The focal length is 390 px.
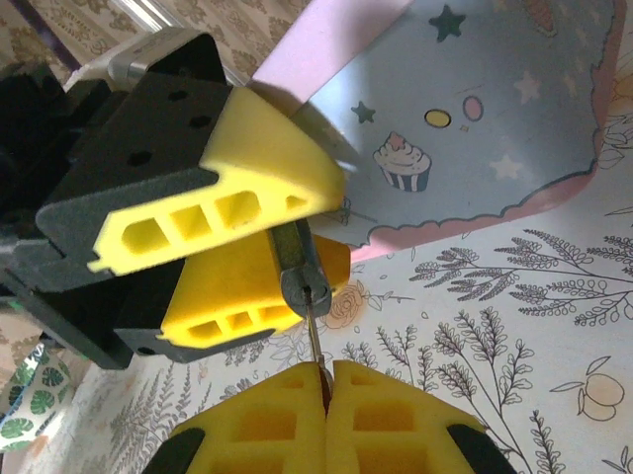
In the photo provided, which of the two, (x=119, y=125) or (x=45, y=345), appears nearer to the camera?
(x=119, y=125)

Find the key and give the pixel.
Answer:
[315,338]

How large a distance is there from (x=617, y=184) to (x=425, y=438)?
13.4 cm

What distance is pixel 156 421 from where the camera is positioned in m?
0.279

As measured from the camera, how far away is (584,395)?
11.3 centimetres

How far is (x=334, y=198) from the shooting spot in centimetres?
10.2

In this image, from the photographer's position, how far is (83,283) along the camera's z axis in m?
0.095

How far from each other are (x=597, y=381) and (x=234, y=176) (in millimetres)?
119

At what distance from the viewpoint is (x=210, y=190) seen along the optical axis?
3.35 inches

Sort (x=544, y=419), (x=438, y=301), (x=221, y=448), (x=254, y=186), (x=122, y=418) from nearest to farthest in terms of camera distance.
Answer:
1. (x=221, y=448)
2. (x=254, y=186)
3. (x=544, y=419)
4. (x=438, y=301)
5. (x=122, y=418)

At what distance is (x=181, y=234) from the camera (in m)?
0.091

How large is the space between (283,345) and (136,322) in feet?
0.389

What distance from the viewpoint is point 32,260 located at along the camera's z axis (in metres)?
0.087

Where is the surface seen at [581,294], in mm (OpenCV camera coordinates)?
(89, 20, 129)

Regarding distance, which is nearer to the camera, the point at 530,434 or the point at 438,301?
the point at 530,434

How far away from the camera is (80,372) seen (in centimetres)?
47.0

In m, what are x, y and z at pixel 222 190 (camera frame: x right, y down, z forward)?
(-0.022, -0.010, 0.086)

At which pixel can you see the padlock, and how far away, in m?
[294,259], 0.102 m

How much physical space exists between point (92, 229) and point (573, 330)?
0.143 metres
